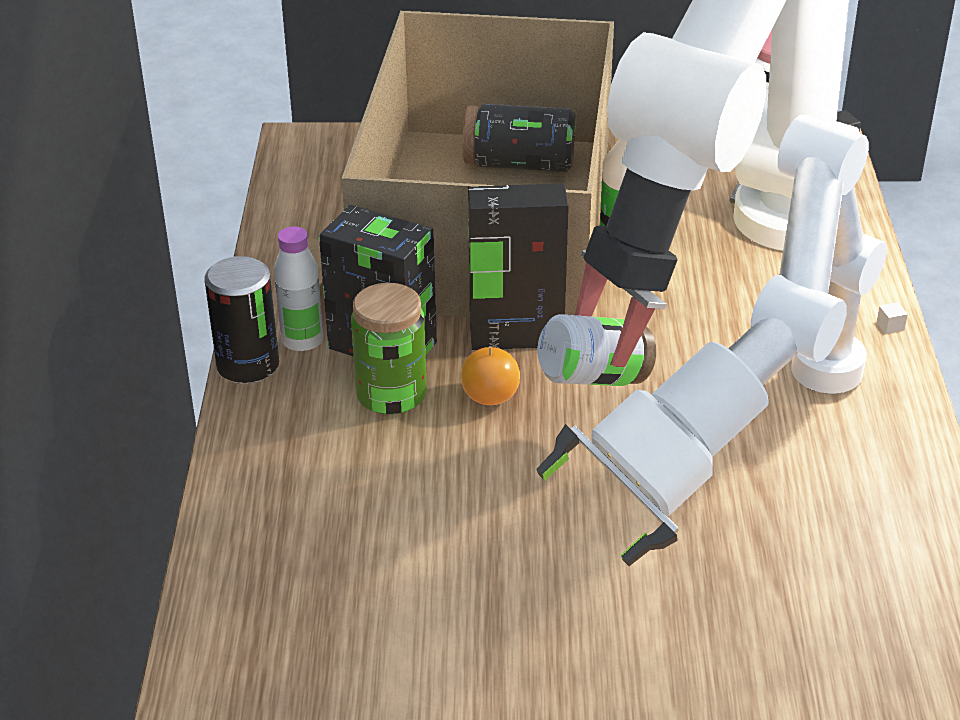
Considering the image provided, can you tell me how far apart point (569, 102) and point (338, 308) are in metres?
0.498

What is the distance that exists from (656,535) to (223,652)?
0.394m

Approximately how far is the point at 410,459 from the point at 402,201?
0.281 m

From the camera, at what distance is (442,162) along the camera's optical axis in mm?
2046

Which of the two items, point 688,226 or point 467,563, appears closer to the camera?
point 467,563

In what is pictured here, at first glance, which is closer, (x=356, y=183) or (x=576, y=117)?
(x=356, y=183)

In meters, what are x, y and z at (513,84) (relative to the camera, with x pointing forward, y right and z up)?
(2.043, 0.042, 0.342)

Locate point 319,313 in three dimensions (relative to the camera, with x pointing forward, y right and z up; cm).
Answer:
(174.7, -17.1, 4.9)

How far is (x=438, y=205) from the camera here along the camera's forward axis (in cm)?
171.6

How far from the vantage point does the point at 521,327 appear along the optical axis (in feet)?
5.712

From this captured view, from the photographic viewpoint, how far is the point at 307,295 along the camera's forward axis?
1.717m

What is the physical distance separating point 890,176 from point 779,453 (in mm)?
2035

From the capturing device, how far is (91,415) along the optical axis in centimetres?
183.6

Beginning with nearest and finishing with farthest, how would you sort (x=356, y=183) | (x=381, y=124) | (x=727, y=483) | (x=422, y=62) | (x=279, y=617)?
(x=279, y=617), (x=727, y=483), (x=356, y=183), (x=381, y=124), (x=422, y=62)

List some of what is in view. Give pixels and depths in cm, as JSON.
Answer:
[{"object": "jar", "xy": [389, 348], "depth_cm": 161.5}]

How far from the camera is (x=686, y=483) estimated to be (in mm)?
1340

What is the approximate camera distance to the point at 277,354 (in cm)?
172.4

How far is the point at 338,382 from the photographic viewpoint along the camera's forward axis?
5.634 feet
